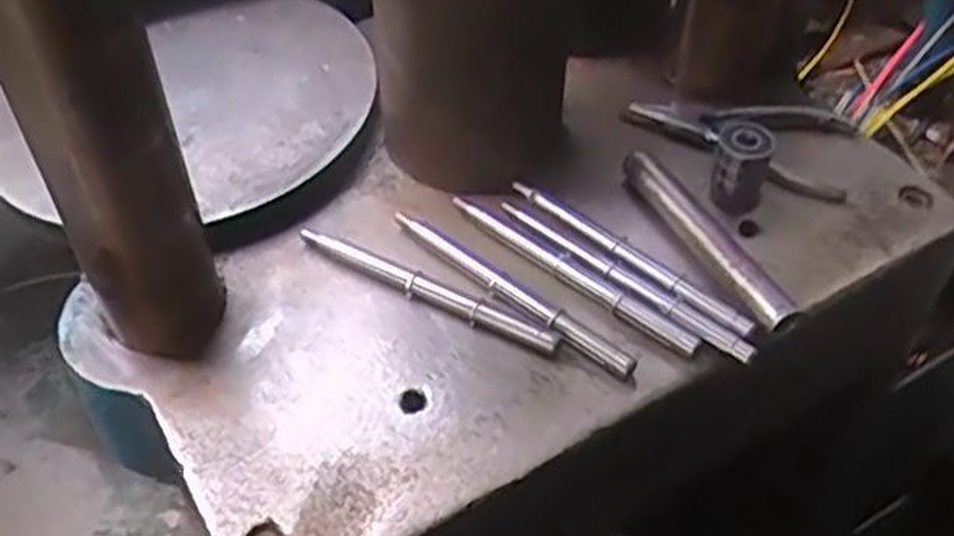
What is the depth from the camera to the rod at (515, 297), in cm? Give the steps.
Edges: (394, 214), (632, 373)
Actual span across the line of sight ≈ 15.7 cm
Apparent span = √((632 - 394)² + (373 - 214)²) = 286 px
Focal length ≈ 940 px
Depth = focal length × actual span / apparent span = 940 × 15.7 / 286 = 51.6 cm
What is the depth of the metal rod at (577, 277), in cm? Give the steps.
Edges: (453, 198), (697, 352)
Actual span across the line of sight ≈ 15.9 cm
Apparent span = √((697 - 453)² + (352 - 198)²) = 289 px
Depth = focal length × actual span / apparent span = 940 × 15.9 / 289 = 51.7 cm
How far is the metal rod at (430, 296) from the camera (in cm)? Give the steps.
Edges: (299, 234), (558, 349)
Actual span across the line of sight ≈ 15.6 cm
Apparent span = √((558 - 299)² + (349 - 234)²) = 283 px
Depth = focal length × actual span / apparent span = 940 × 15.6 / 283 = 51.8 cm
